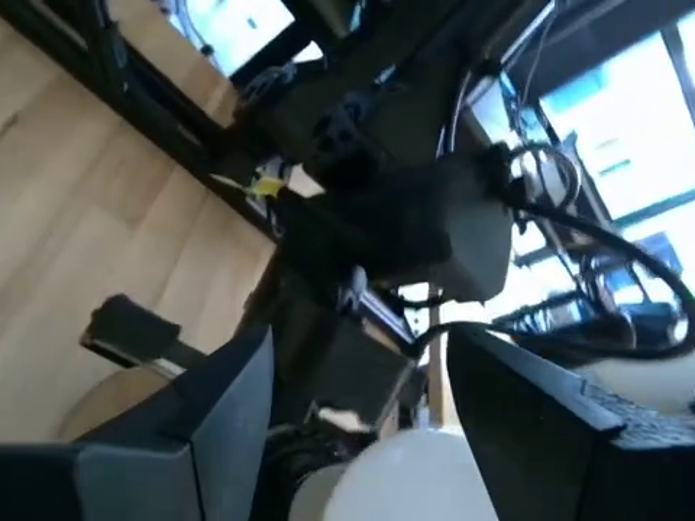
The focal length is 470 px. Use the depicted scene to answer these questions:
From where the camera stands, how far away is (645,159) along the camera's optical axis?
3.51m

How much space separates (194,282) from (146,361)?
0.871ft

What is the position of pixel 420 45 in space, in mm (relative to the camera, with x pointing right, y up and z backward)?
(45, 134, -295)

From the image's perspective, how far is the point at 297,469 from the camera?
208mm

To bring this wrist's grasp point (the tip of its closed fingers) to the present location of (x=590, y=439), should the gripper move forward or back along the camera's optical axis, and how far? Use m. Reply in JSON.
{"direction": "back", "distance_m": 0.049}

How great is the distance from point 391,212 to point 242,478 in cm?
15.6

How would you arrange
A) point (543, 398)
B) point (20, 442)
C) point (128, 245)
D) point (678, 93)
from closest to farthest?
point (543, 398), point (20, 442), point (128, 245), point (678, 93)

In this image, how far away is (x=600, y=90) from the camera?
3293mm

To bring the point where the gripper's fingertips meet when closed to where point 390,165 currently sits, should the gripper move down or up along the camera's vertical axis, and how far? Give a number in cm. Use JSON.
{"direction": "up", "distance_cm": 7.3}

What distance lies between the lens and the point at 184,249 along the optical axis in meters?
0.45

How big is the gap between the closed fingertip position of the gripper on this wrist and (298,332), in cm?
8.0

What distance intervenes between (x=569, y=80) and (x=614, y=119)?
43.5 cm

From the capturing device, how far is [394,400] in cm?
18.8

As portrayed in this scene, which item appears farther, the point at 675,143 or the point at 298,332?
the point at 675,143

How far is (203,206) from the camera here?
492 millimetres

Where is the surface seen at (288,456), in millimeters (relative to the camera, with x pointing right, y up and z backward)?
(-27, -90, -214)

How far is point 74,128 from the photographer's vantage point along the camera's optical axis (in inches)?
15.84

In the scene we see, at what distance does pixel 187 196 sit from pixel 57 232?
5.81 inches

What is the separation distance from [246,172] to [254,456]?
0.44 m

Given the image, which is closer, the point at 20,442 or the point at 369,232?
the point at 369,232

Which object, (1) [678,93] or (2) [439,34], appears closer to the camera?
(2) [439,34]

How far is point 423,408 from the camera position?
2.179 ft

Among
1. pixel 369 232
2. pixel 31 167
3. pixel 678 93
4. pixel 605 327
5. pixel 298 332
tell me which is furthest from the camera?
pixel 678 93

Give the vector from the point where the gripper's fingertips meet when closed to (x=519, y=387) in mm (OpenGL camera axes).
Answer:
(23, -1, 33)

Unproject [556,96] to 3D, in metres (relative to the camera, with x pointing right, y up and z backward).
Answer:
(1.462, 1.154, -3.376)

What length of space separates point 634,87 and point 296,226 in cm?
374.6

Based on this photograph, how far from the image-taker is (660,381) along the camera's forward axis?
399.7 centimetres
